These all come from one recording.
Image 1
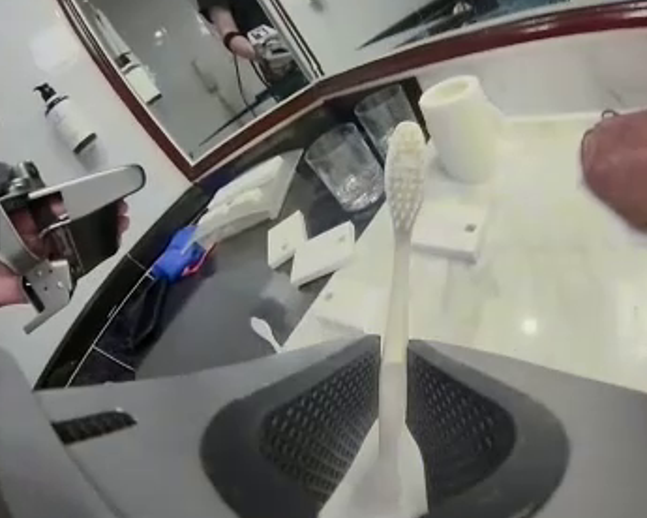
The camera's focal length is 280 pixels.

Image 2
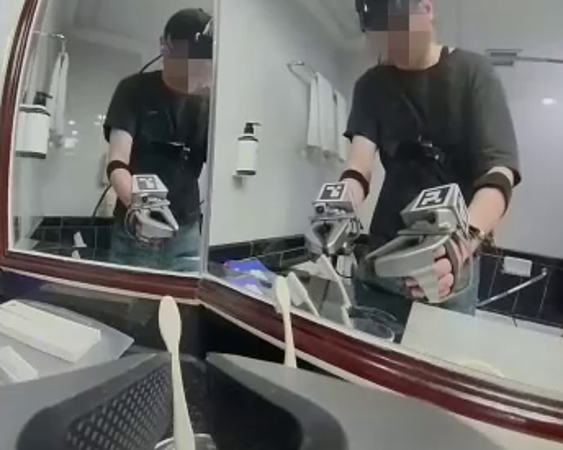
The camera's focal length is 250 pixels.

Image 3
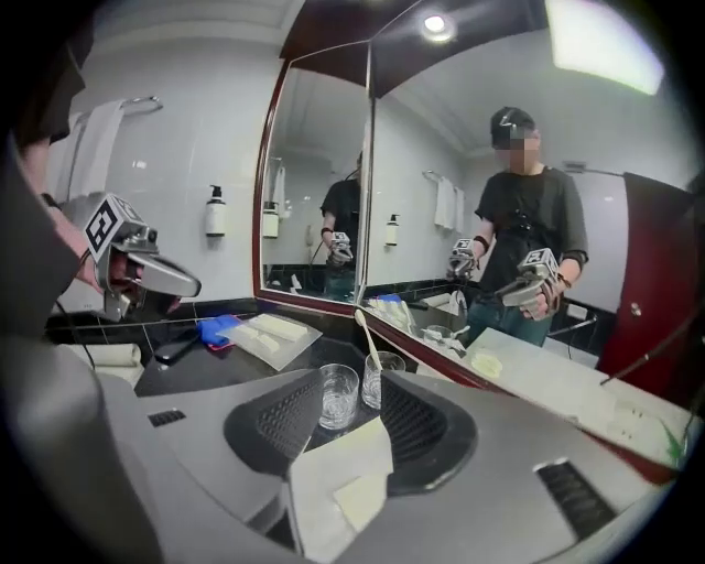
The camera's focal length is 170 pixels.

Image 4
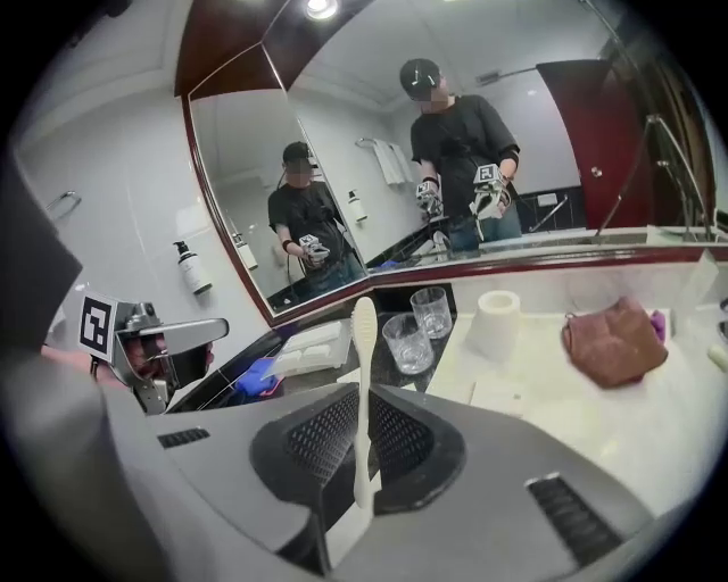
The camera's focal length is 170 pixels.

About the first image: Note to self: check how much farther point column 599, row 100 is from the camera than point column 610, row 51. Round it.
That's about 5 centimetres.
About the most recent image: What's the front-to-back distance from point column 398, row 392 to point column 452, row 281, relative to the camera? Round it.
26 centimetres farther.
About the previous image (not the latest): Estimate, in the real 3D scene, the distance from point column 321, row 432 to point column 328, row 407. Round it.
Best guess: 5 centimetres.
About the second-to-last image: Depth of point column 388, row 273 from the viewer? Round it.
Roughly 95 centimetres.
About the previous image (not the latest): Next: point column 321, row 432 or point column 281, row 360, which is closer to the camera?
Point column 321, row 432 is closer to the camera.
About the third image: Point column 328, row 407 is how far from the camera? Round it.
Looks like 25 centimetres.
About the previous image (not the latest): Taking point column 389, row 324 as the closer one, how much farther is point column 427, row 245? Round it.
Point column 427, row 245 sits 75 centimetres further back.
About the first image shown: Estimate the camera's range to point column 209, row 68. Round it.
I'd estimate 150 centimetres.
